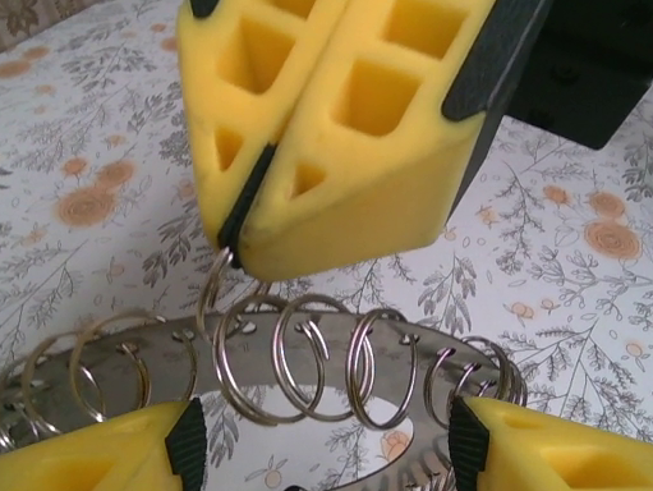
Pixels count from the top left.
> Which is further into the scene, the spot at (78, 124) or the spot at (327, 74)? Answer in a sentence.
I think the spot at (78, 124).
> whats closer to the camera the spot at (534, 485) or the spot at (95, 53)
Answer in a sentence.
The spot at (534, 485) is closest.
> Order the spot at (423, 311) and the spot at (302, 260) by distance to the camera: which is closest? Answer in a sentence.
The spot at (302, 260) is closer.
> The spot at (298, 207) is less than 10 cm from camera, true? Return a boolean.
true
